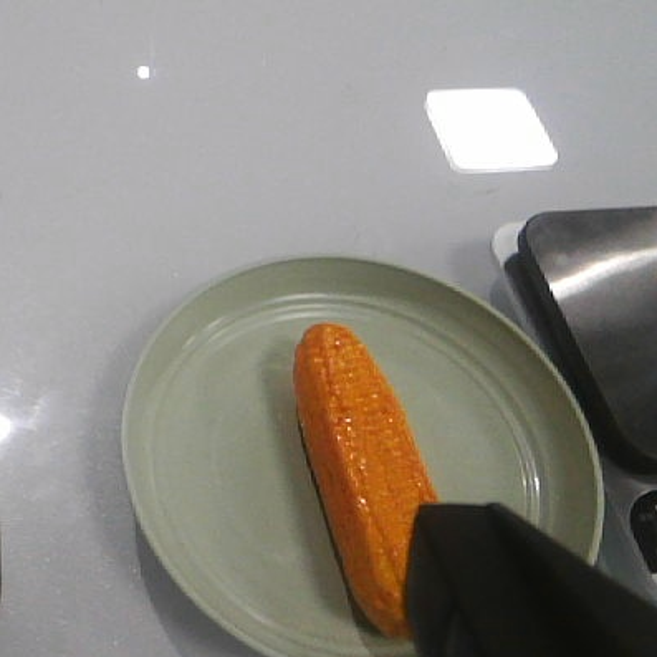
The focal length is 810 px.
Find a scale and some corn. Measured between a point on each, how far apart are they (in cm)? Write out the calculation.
Scale: pixel (626, 293), depth ~ 37.9 cm
Corn: pixel (371, 479), depth ~ 30.1 cm
Difference in the image plane ~ 15.3 cm
Depth difference = 37.9 - 30.1 = 7.8 cm
Distance = sqrt(difference in the image plane**2 + depth difference**2) = sqrt(15.3**2 + 7.8**2) = 17.2 cm
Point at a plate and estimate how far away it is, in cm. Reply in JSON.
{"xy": [220, 487], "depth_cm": 33.3}
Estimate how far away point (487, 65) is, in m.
0.536
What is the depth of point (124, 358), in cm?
37.7
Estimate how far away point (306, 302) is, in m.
0.389
